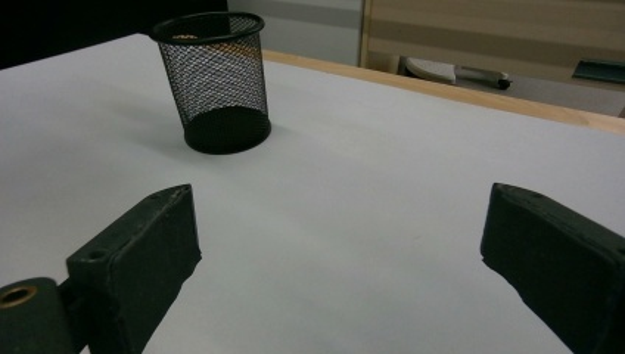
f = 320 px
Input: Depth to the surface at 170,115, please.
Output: Its depth is about 0.341 metres.
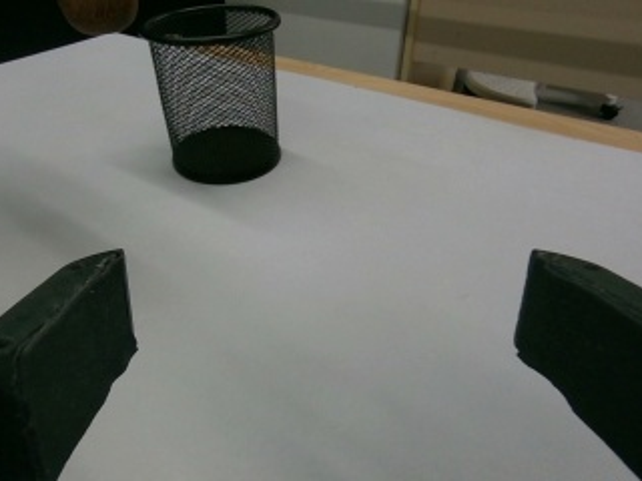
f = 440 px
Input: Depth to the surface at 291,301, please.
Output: Its depth is about 0.220 metres.
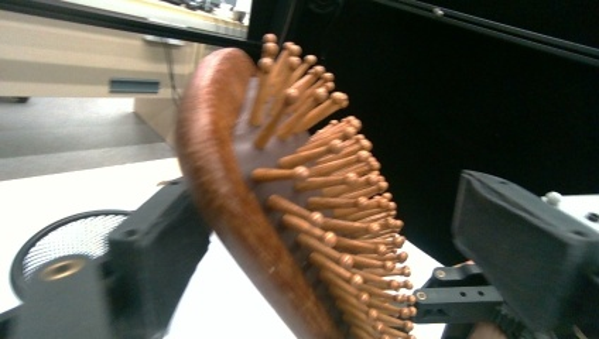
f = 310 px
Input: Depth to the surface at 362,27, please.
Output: Its depth is about 1.277 metres.
